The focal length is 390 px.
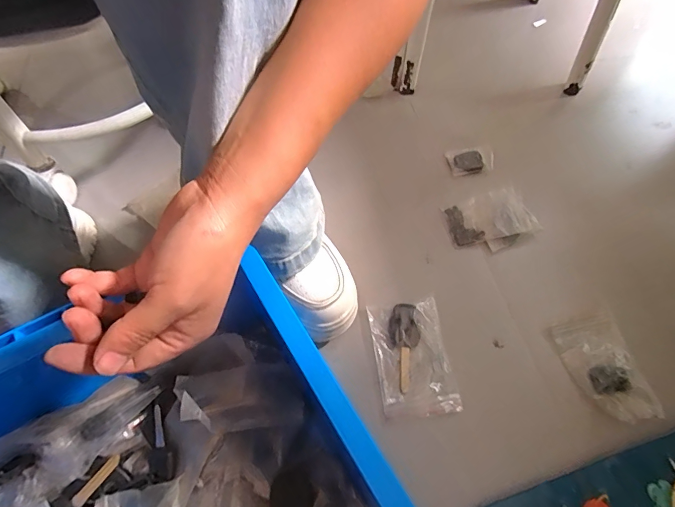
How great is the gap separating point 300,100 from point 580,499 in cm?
39.4

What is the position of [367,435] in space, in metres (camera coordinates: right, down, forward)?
(0.019, 0.114, 0.242)

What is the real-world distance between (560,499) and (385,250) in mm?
297

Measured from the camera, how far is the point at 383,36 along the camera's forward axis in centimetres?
21.7

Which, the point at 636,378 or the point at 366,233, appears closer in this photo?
the point at 636,378

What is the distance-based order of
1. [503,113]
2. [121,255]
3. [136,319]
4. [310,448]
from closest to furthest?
1. [136,319]
2. [310,448]
3. [121,255]
4. [503,113]

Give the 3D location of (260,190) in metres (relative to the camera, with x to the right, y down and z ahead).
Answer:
(-0.041, -0.034, 0.211)

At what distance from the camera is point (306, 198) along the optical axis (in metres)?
0.34

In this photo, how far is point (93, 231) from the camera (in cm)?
49.1

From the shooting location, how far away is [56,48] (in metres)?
0.79

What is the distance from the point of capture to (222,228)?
0.20 m

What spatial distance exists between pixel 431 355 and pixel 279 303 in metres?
0.20

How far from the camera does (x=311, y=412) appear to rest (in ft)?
1.15

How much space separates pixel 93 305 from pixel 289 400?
18.4cm

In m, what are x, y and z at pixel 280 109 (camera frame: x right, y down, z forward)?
(-0.031, -0.078, 0.213)

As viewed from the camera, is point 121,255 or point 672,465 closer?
point 672,465

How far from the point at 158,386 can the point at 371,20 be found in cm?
33.8

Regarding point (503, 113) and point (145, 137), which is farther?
point (503, 113)

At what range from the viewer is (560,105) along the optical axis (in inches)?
25.44

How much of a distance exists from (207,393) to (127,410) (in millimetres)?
74

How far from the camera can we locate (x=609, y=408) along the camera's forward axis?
0.37 m

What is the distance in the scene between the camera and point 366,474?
0.756 feet

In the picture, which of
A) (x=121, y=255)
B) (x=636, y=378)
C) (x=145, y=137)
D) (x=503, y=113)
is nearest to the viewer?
(x=636, y=378)
